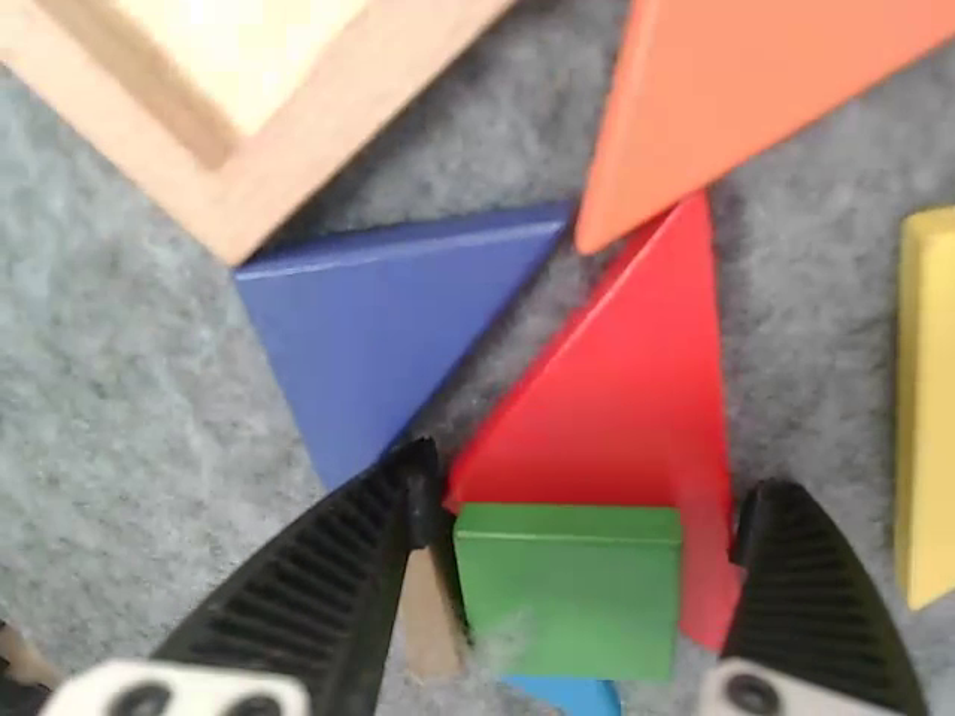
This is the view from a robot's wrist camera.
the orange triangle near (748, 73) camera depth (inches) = 2.9
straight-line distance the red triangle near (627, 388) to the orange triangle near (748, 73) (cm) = 4.6
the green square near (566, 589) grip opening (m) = 0.037
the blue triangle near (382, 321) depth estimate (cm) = 10.2
